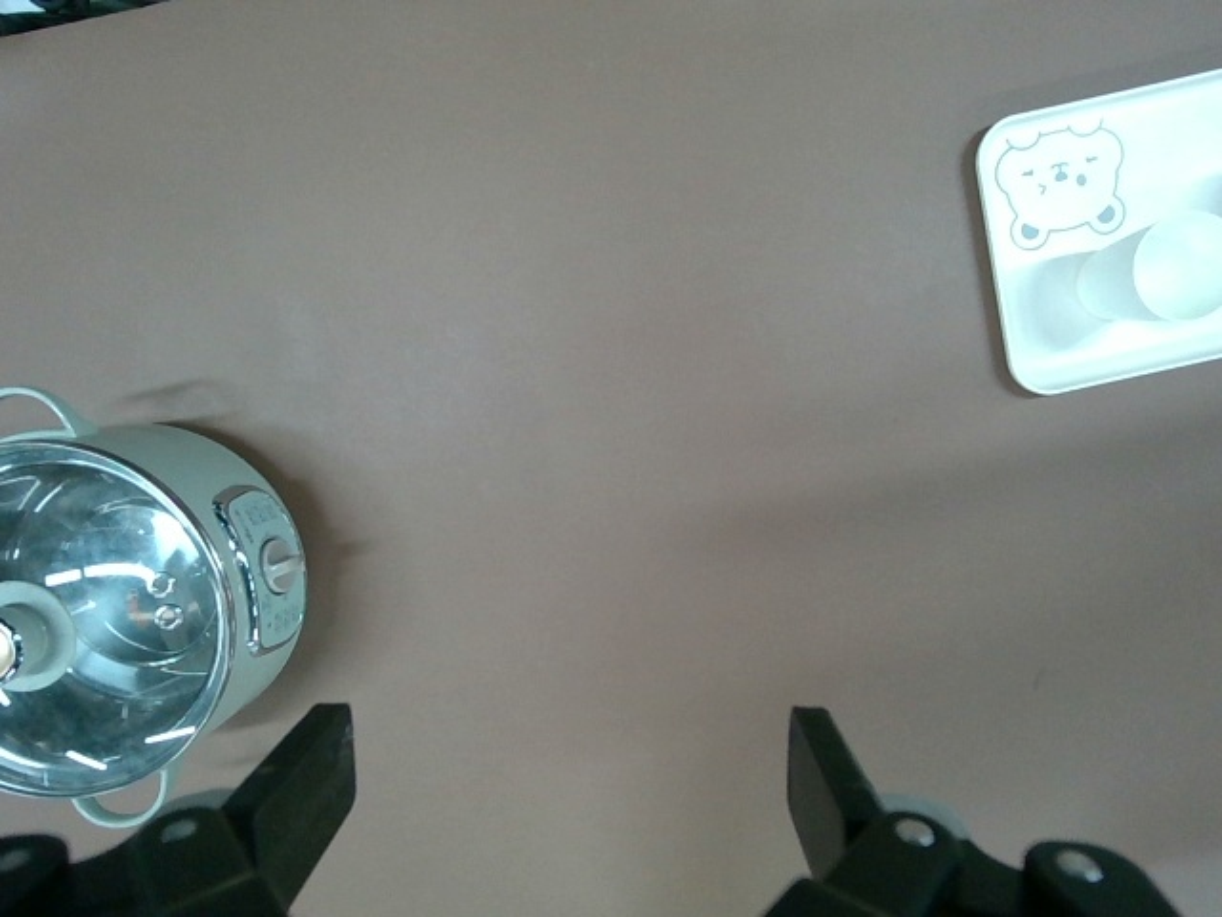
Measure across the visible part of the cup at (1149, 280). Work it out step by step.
Actual span ≈ 6.2 cm
Opposite edges: (1149, 230), (1149, 319)
Apparent span = 319 − 230 = 89 px
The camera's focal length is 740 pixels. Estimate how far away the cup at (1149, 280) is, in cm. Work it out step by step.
Depth = focal length × actual span ÷ apparent span = 740 × 6.2 ÷ 89 = 51.6 cm
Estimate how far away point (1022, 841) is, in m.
0.64
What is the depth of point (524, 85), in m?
0.58
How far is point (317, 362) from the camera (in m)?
0.60
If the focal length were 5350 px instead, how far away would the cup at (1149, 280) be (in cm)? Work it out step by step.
Depth = focal length × actual span ÷ apparent span = 5350 × 6.2 ÷ 89 = 372.7 cm
